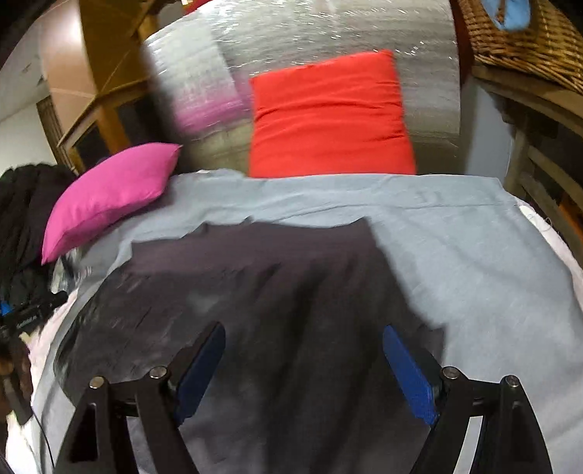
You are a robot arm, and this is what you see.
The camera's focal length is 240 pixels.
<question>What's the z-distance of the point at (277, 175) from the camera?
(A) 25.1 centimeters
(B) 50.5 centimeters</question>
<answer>B</answer>
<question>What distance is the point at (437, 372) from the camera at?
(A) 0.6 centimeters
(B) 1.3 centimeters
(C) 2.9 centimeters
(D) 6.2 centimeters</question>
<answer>D</answer>
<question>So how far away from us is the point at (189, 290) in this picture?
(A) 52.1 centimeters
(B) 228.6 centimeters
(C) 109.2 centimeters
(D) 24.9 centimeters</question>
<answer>D</answer>
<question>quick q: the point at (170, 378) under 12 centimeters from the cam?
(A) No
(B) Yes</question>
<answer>B</answer>
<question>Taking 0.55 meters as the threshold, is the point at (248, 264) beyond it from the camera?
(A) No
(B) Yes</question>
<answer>A</answer>
